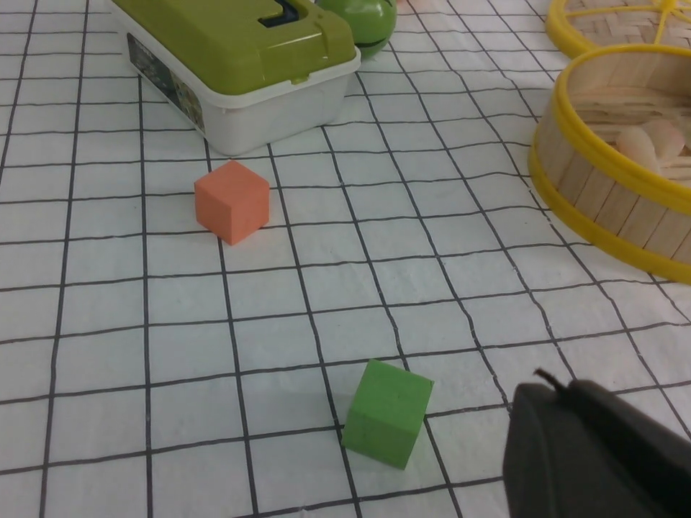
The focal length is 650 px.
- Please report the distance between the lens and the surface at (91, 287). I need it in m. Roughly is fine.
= 0.40
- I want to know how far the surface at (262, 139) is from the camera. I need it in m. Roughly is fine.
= 0.52
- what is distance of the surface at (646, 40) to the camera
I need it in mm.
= 698
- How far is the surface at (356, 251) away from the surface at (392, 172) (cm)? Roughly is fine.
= 10
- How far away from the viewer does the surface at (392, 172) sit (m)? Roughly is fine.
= 0.53
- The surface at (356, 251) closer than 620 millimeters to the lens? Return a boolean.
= true
